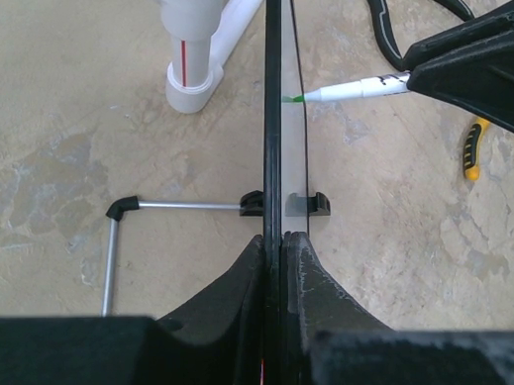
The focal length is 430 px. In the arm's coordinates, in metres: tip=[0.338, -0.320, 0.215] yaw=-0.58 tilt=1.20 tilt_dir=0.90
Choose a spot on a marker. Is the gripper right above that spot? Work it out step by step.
Marker: at (387, 84)
Where the gripper would land: (233, 285)
Offset right in the picture ≈ 0.055 m
Offset up in the picture ≈ 0.082 m
Picture right, in the arm's axes = (cos(yaw), sin(yaw)) = (cos(-0.58), sin(-0.58)) = (0.836, -0.548)
Picture up, in the arm's axes = (-sin(yaw), cos(yaw)) = (0.548, 0.836)
Move = offset right · picture right + offset up · picture up = 0.055 · (0.836, -0.548) + 0.082 · (0.548, 0.836) = (0.091, 0.038) m
Target = tip + move = (0.338, -0.320) + (0.091, 0.038) = (0.429, -0.282) m
Length of the move = √(0.091² + 0.038²) = 0.099 m
Lined up (within 0.02 m)? 0.099 ≥ 0.02, so no
